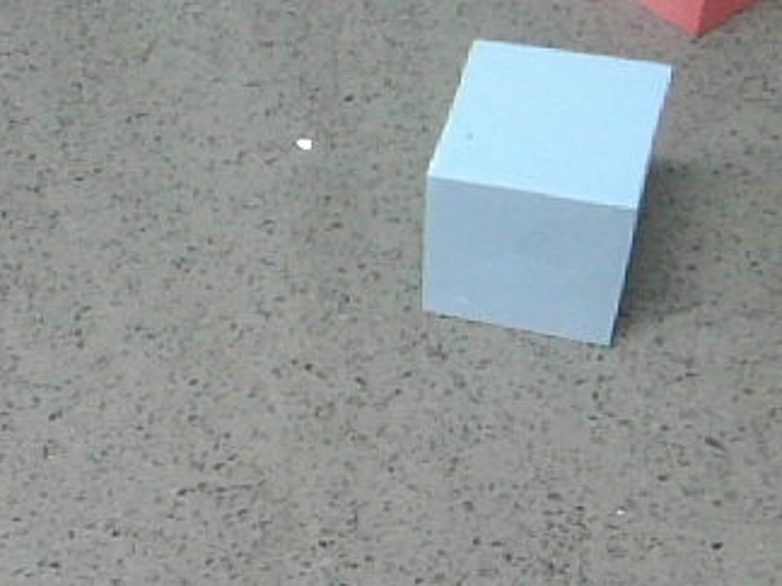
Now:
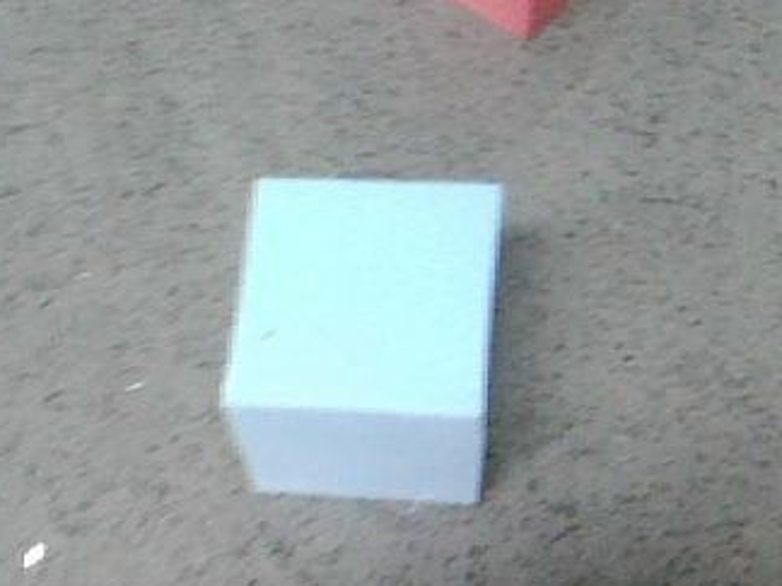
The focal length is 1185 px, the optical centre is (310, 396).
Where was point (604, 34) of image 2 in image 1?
[763, 42]
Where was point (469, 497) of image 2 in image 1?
[603, 339]
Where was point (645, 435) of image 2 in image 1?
[761, 317]
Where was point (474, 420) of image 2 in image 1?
[632, 213]
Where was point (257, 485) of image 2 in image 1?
[423, 306]
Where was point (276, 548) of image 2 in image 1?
[433, 352]
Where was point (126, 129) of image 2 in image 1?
[357, 54]
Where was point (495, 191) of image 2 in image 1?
[671, 70]
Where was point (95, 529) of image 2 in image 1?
[285, 317]
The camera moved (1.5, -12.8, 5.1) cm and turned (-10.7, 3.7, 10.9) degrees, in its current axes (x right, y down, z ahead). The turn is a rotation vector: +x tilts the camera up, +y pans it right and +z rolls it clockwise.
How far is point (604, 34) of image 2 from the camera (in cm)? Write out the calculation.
Same point in image 1: (763, 42)
Lens distortion: small
Without the rotation = (763, 42) rotated by (10.7, -3.7, -10.9) degrees = (611, -285)
Disparity in y = -285 − 34 = -319 px
Pixels from centre = -285 − 396 = -681 px
Depth = (focal length × move down − pixels from centre × move ahead) / disparity = (1185 × (-12.8) − (-681) × 5.1) / (-319) = (-15168 − (-3473.1)) / (-319) = -11694.9 / (-319) = 36.7 cm
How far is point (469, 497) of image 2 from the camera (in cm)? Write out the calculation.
Same point in image 1: (603, 339)
Lens distortion: small
Without the rotation = (603, 339) rotated by (10.7, -3.7, -10.9) degrees = (493, 67)
Disparity in y = 67 − 497 = -430 px
Pixels from centre = 67 − 396 = -329 px
Depth = (focal length × move down − pixels from centre × move ahead) / disparity = (1185 × (-12.8) − (-329) × 5.1) / (-430) = (-15168 − (-1677.9)) / (-430) = -13490.1 / (-430) = 31.4 cm
